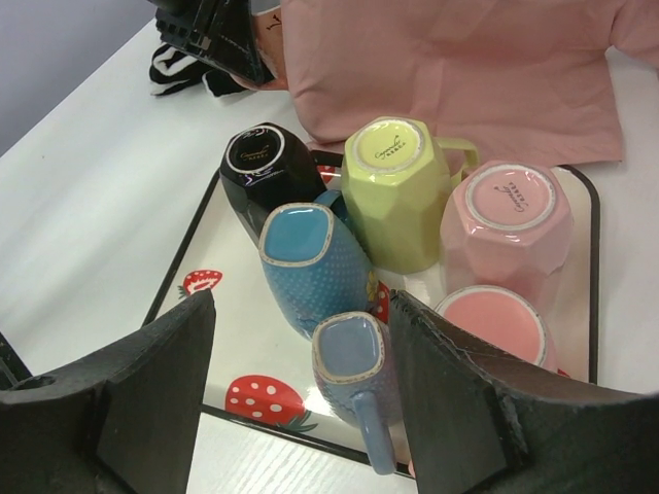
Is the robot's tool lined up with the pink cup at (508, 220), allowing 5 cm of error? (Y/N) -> N.
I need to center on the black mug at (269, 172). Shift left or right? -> left
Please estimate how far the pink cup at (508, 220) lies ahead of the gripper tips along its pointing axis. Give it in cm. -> 8.7
